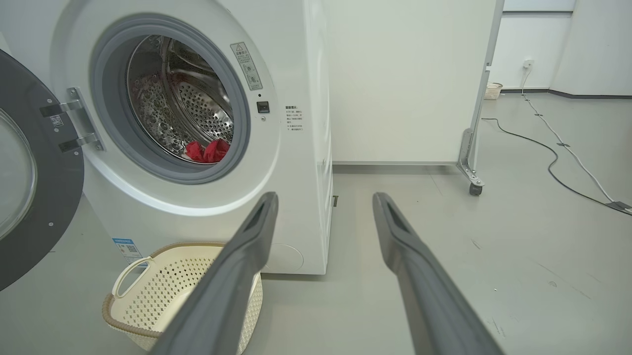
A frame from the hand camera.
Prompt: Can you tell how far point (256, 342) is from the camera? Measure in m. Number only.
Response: 0.523

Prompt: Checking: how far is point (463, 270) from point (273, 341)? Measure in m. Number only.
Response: 0.521

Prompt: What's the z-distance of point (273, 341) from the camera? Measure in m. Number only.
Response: 0.524

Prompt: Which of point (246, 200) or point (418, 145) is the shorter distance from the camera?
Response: point (246, 200)

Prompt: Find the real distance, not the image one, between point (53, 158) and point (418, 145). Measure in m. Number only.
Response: 1.113

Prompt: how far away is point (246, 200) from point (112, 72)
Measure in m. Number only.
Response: 0.363

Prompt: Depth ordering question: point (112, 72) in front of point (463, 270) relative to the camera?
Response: Yes.

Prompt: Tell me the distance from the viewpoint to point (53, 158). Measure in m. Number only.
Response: 0.437

